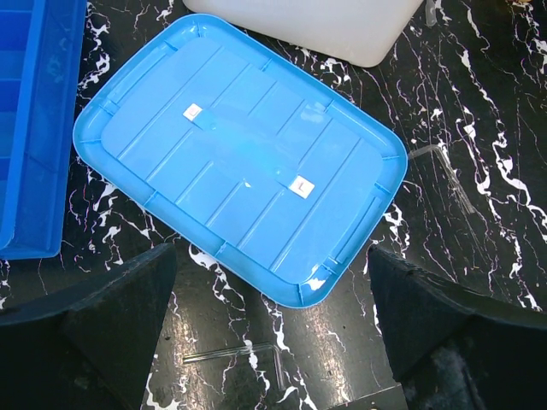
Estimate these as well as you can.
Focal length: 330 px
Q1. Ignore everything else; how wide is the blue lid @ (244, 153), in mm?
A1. 241 millimeters

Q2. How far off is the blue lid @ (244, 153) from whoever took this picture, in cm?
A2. 38.0 centimeters

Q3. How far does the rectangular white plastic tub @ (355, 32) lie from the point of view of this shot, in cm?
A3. 37.8 centimeters

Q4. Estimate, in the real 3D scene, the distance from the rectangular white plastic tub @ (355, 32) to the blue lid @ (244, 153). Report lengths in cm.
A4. 18.9 centimeters

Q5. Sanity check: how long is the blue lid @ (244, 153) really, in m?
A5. 0.343 meters

